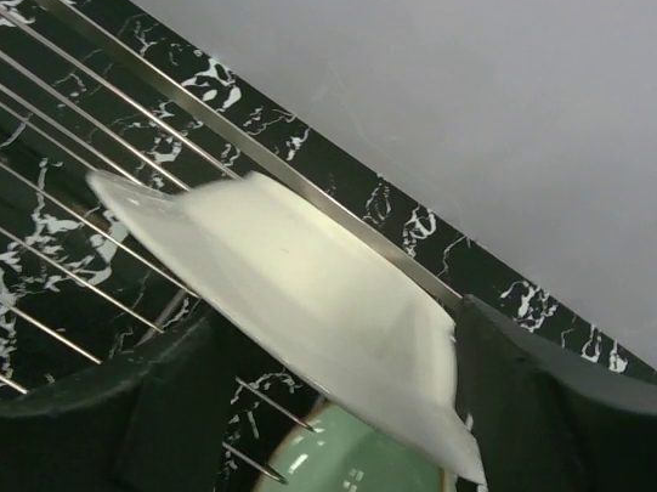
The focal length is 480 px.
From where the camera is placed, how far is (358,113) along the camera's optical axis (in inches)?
15.27

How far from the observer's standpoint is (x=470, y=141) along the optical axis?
364 millimetres

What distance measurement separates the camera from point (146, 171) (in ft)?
1.12

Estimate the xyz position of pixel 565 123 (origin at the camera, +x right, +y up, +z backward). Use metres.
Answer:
(0.164, 0.085, -0.319)

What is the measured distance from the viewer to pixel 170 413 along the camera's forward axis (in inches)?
3.76

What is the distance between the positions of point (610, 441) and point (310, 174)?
0.35 m

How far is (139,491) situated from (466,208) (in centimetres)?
38.2

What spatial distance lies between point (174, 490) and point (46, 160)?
286 millimetres

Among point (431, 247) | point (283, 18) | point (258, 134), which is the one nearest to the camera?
point (283, 18)

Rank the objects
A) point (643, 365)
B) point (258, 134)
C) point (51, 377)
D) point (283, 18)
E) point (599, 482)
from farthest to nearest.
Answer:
point (643, 365) > point (258, 134) > point (283, 18) > point (51, 377) > point (599, 482)

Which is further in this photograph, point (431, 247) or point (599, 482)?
point (431, 247)

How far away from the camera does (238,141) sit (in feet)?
1.25

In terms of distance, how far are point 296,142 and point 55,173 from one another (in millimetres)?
181

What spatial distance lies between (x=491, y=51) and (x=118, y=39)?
0.28 metres

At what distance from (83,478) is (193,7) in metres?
0.38

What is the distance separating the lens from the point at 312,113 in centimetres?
40.7

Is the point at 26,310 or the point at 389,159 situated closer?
the point at 26,310

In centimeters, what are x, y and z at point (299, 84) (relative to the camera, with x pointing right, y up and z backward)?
(-2.4, 13.2, -39.0)

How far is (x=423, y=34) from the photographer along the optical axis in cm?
31.3

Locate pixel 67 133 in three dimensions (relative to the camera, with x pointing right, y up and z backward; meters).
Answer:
(-0.176, 0.077, -0.328)

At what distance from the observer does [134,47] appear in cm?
37.5

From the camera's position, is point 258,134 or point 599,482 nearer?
point 599,482

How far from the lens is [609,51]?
0.27 m
